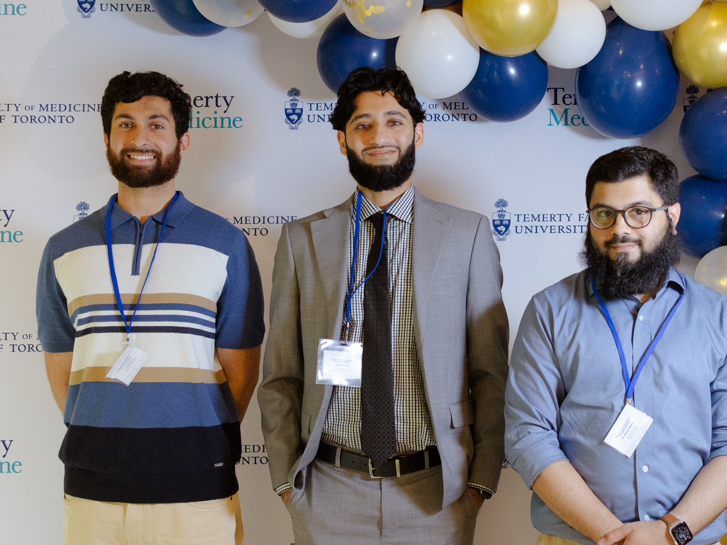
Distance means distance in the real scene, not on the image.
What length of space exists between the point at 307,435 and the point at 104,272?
787mm

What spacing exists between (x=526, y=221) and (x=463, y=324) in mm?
959

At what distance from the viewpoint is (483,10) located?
2.19 meters

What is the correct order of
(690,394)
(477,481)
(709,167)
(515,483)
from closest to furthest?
1. (690,394)
2. (477,481)
3. (709,167)
4. (515,483)

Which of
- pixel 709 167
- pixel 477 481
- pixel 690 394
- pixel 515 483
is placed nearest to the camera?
pixel 690 394

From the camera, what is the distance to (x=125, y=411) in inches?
80.0

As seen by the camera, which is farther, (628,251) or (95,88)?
(95,88)

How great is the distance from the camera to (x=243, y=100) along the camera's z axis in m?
2.87

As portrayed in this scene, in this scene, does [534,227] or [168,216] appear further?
[534,227]

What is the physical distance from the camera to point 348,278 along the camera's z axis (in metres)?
2.01

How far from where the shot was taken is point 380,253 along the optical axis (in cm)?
203

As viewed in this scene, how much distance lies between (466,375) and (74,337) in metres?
1.31

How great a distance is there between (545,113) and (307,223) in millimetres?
1223

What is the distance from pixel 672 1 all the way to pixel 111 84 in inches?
72.6

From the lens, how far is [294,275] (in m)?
2.11

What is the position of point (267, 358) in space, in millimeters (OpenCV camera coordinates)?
(-292, 266, 2118)

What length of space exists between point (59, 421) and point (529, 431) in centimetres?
208

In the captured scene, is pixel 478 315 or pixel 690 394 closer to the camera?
pixel 690 394

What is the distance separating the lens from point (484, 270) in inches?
79.2

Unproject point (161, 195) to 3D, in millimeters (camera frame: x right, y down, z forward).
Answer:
(-635, -243, 2189)

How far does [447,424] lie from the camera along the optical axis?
1925 millimetres

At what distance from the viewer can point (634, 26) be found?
2.34m

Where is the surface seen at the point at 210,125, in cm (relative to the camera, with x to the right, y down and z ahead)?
(-63, -61, 288)
